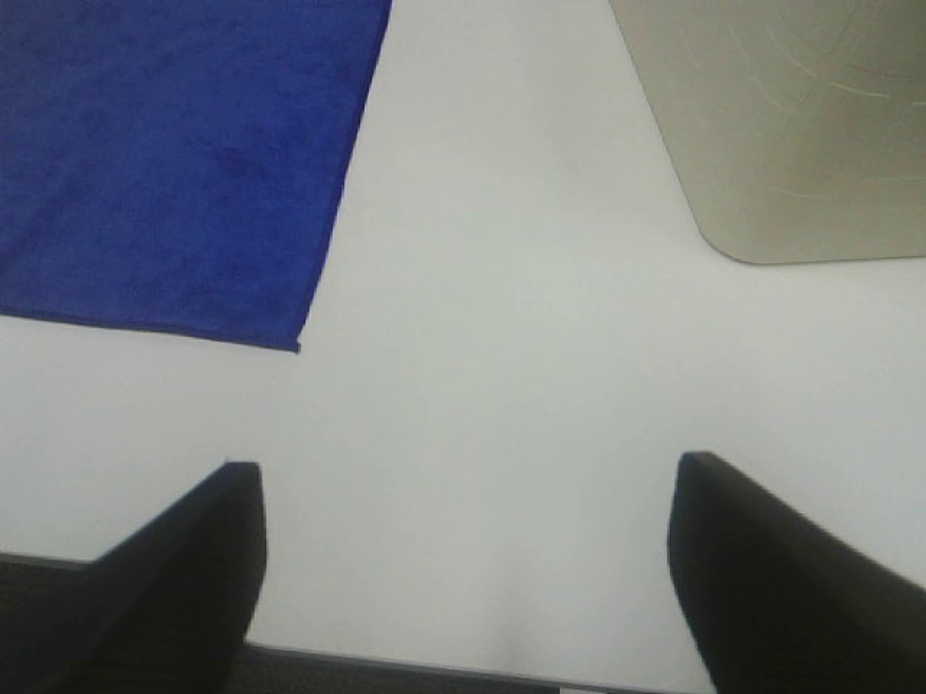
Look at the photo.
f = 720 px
do i go right to grab the royal-blue rectangular microfibre towel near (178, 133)? (Y/N)
=> N
The royal-blue rectangular microfibre towel: still ahead of the fingertips after they advance 700 mm in the direction they face? (Y/N)
=> N
